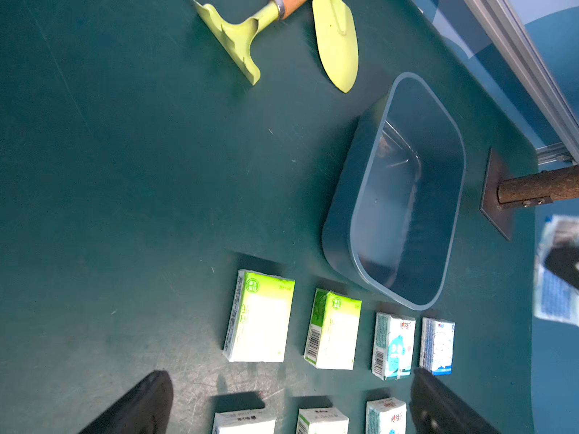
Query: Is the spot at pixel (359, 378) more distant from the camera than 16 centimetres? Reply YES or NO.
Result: YES.
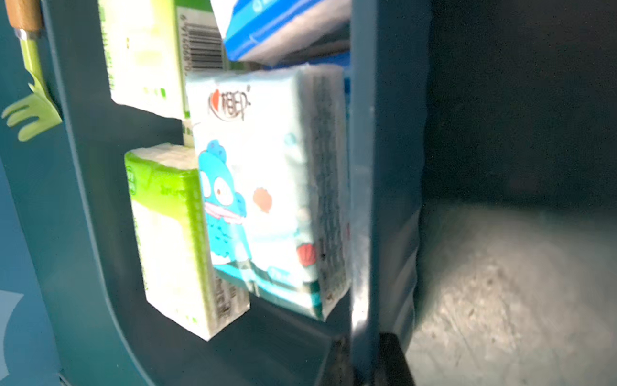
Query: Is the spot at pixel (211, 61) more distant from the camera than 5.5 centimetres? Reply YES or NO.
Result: YES.
